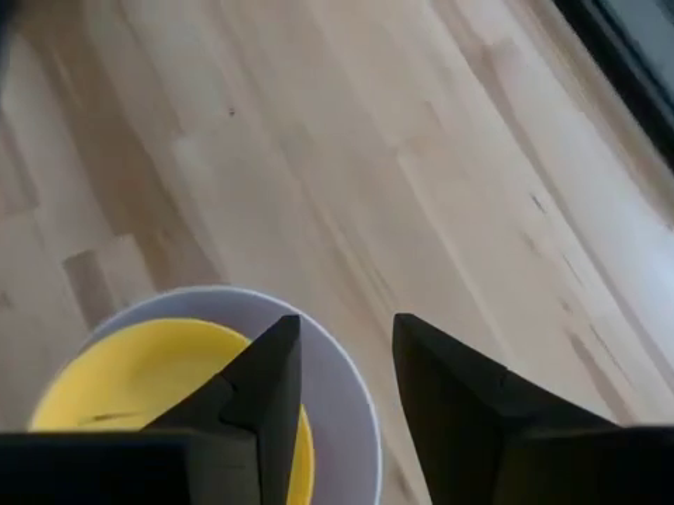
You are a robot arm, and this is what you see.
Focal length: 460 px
Question: Now find how far the yellow bowl at pixel (139, 379) is from the spot at pixel (448, 375). Use inches. Roughly is fine. Digits only.
Answer: 7

Question: How far is the spot at pixel (188, 32) from the spot at pixel (27, 335)? Use inches. Roughly is fine. Digits only.
Answer: 9

Question: How long would a straight line from the spot at pixel (80, 279) to the spot at pixel (560, 244) be? Use inches. Roughly is fine. Digits only.
Answer: 12

Question: What depth does the camera see the yellow bowl at pixel (139, 379) at? Use inches. Roughly is fine. Digits only.
Answer: 8

Question: Does the spot at pixel (188, 32) sit beyond the 8.7 inches mark from the camera?
Answer: Yes

Question: What's the as-the-crow-flies distance from the spot at pixel (416, 135) to the spot at pixel (212, 300)? Use inches. Roughly is fine. Digits only.
Answer: 8

Question: What's the depth of the spot at pixel (416, 135) in this frame? Use inches. Roughly is fine. Digits only.
Answer: 13

Question: At what distance from the camera does the spot at pixel (27, 335) appear? Use inches. Roughly is fine. Digits only.
Answer: 10

